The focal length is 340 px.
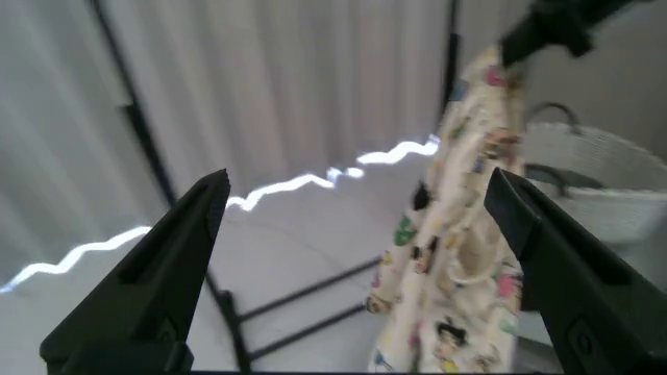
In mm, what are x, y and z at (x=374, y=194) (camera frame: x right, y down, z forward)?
(209, 21, 1566)

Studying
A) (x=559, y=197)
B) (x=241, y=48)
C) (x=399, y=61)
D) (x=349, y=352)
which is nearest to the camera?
(x=559, y=197)

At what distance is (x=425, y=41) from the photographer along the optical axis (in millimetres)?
1515

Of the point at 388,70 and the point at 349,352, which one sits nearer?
the point at 349,352

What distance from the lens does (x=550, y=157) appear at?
39.94 inches

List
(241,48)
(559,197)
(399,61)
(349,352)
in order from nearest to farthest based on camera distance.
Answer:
(559,197)
(349,352)
(241,48)
(399,61)

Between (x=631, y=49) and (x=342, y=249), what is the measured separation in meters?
1.38

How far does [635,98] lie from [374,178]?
1.09 metres

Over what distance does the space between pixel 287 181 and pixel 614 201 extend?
120.4cm

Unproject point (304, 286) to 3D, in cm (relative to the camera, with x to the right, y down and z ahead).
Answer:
(-8.3, 33.3, 116.2)

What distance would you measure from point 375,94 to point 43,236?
1.46 metres

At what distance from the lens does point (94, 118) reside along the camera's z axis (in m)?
1.14

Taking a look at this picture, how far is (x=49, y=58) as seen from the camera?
1016 millimetres

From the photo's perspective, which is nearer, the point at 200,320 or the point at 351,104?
the point at 200,320

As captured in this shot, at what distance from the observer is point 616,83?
137.5cm

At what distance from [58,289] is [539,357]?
1508 mm

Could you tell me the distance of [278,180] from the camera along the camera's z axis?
5.207 ft

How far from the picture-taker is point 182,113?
126.3 centimetres

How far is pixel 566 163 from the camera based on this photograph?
997 millimetres

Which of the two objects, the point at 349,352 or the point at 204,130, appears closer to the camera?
the point at 349,352

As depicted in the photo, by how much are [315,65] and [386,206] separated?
663 mm

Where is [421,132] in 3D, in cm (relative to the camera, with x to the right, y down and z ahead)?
(49.1, -30.3, 180.0)

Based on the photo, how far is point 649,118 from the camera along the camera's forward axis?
4.266ft
